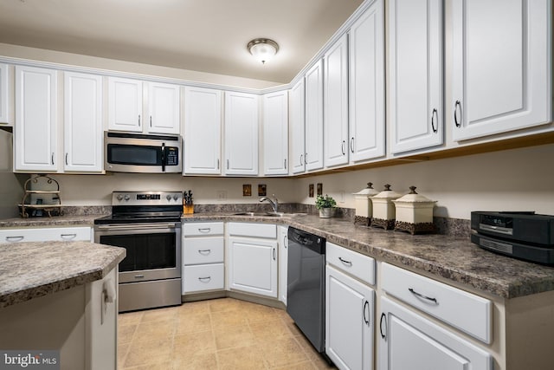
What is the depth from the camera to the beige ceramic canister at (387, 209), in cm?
174.5
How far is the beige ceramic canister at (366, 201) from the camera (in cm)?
195.7
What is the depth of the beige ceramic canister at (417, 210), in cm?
153.4
